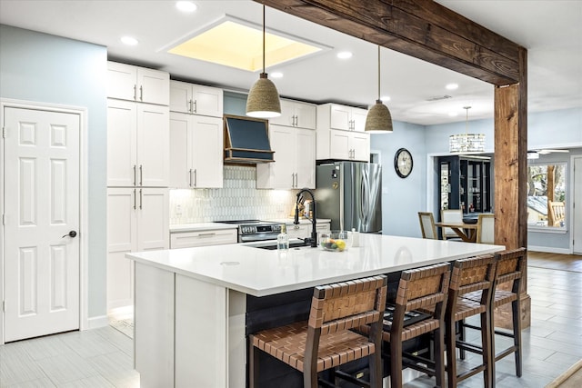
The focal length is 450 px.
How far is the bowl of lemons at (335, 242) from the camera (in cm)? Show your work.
Edge pixels: (319, 243), (349, 243)
Physical size ~ 20.8 cm
Apparent size = 349 - 319 = 30 px
Depth = focal length * physical size / apparent size = 450 * 20.8 / 30 = 312.0 cm
